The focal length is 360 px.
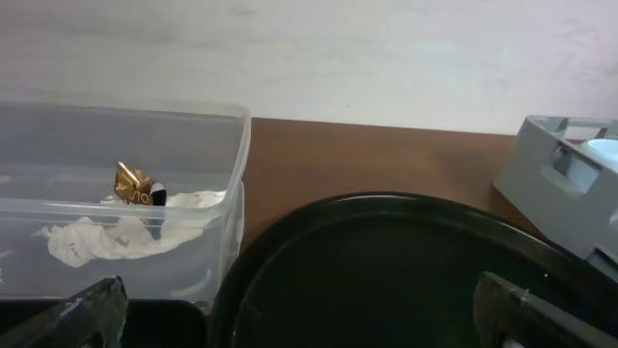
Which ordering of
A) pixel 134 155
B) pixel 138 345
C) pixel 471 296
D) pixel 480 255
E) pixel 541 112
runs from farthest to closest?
pixel 541 112, pixel 134 155, pixel 480 255, pixel 471 296, pixel 138 345

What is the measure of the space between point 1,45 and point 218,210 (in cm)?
55.4

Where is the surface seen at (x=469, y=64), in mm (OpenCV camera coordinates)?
(271, -185, 599)

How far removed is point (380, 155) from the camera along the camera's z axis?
0.547 metres

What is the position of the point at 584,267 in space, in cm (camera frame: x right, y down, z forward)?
(27.0, 9.1, 35.1)

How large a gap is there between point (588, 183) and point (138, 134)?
483mm

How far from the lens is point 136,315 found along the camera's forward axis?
236 mm

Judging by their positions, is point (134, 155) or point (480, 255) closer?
point (480, 255)

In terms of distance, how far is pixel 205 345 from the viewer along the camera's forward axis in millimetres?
240

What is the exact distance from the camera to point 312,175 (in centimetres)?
47.8

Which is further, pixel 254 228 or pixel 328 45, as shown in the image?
pixel 328 45

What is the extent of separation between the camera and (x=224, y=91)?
591mm

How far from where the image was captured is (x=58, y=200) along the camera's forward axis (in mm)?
366

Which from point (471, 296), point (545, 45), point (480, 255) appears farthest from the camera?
point (545, 45)

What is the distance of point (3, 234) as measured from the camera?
0.222 m

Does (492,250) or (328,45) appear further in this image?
(328,45)

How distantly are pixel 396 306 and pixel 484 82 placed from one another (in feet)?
1.552

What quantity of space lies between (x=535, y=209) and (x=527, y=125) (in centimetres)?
10.6

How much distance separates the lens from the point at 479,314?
0.308 feet

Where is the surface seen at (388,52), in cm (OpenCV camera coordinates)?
(12.9, -19.9, 57.8)

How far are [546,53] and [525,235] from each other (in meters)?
0.385

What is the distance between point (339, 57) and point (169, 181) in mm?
334

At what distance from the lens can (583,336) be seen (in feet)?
0.206
